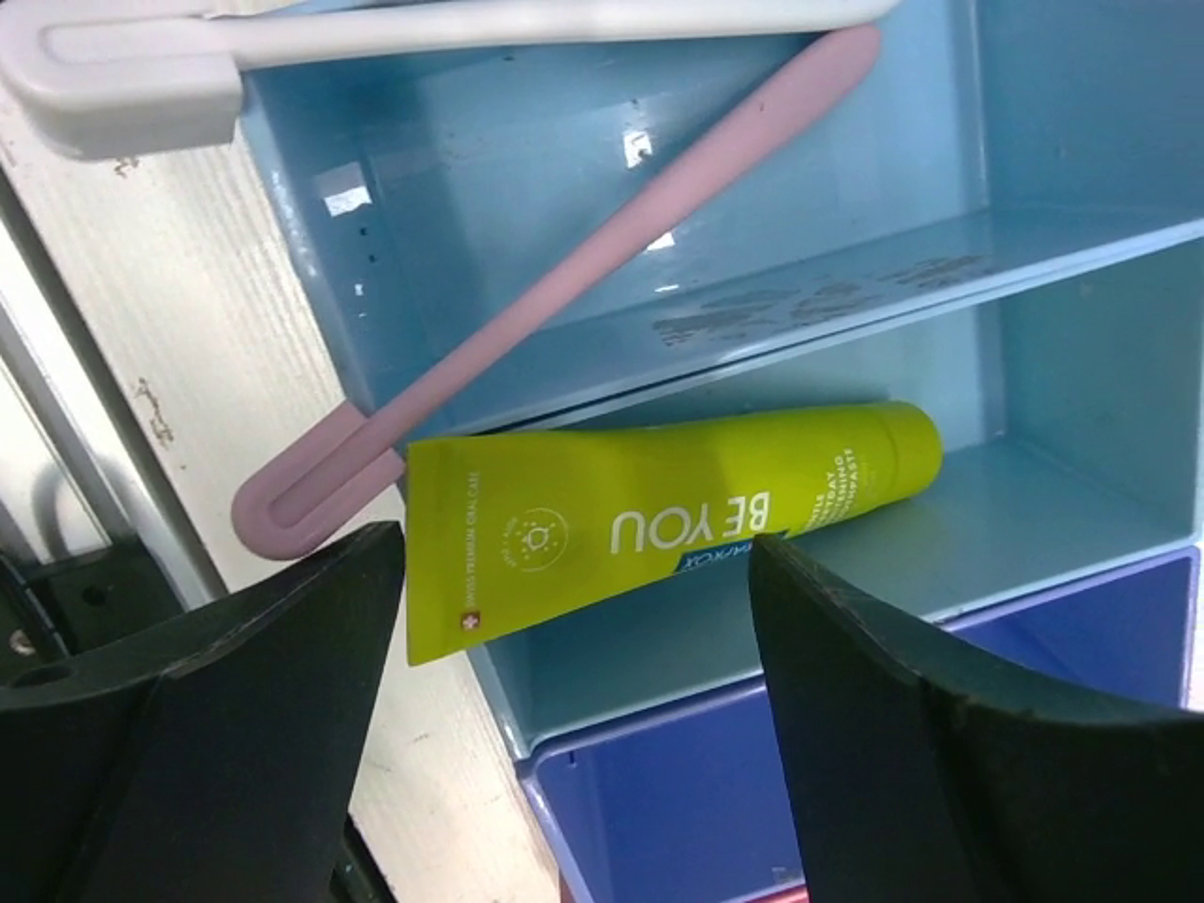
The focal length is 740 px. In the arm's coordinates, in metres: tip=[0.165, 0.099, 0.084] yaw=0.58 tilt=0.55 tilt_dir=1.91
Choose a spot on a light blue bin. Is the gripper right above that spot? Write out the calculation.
Light blue bin: at (1018, 149)
Where the gripper would land: (573, 544)
Gap right in the picture ≈ 0.121 m
Gap up in the picture ≈ 0.079 m
Picture right, in the arm's axes = (cos(yaw), sin(yaw)) = (cos(0.58), sin(0.58)) = (0.836, 0.548)
Picture up, in the arm's axes = (-sin(yaw), cos(yaw)) = (-0.548, 0.836)
Move = gap right · picture right + gap up · picture up = 0.121 · (0.836, 0.548) + 0.079 · (-0.548, 0.836) = (0.058, 0.132) m
Target = tip + move = (0.165, 0.099) + (0.058, 0.132) = (0.223, 0.231) m
Length of the move = √(0.058² + 0.132²) = 0.144 m
Lined up (within 0.02 m)? 0.144 ≥ 0.02, so no
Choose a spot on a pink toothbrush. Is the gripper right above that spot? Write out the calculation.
Pink toothbrush: at (341, 465)
Where the gripper would land: (573, 544)
Gap right in the picture ≈ -0.041 m
Gap up in the picture ≈ 0.023 m
Picture right, in the arm's axes = (cos(yaw), sin(yaw)) = (cos(0.58), sin(0.58)) = (0.836, 0.548)
Picture up, in the arm's axes = (-sin(yaw), cos(yaw)) = (-0.548, 0.836)
Move = gap right · picture right + gap up · picture up = -0.041 · (0.836, 0.548) + 0.023 · (-0.548, 0.836) = (-0.047, -0.003) m
Target = tip + move = (0.165, 0.099) + (-0.047, -0.003) = (0.118, 0.096) m
Length of the move = √((-0.047)² + (-0.003)²) = 0.047 m
Lined up (within 0.02 m)? 0.047 ≥ 0.02, so no
